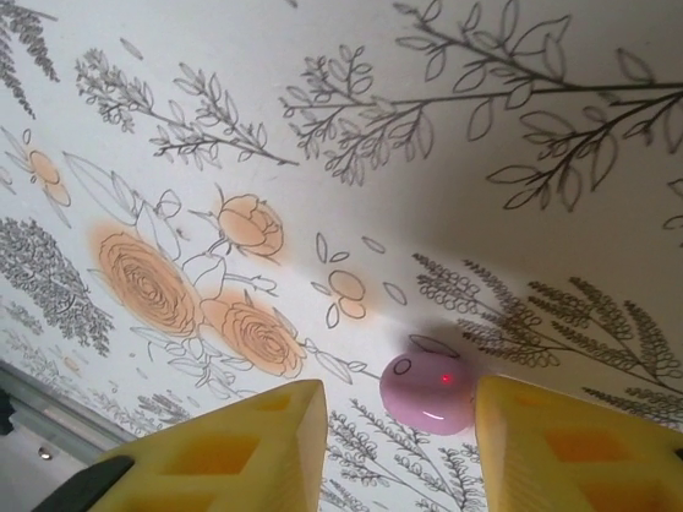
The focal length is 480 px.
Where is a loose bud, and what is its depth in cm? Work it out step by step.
Pixel: (426, 393)
Endpoints: (427, 353), (427, 431)
Span in pixels = 431 - 353 = 78 px
Real span ≈ 1.6 cm
Distance from the camera = focal length * real span / span in pixels = 480 * 1.6 / 78 = 9.8 cm
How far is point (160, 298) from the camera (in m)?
0.144
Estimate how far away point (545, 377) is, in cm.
9.5
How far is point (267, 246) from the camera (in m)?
0.111
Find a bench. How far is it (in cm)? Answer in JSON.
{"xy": [367, 45], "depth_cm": 7.5}
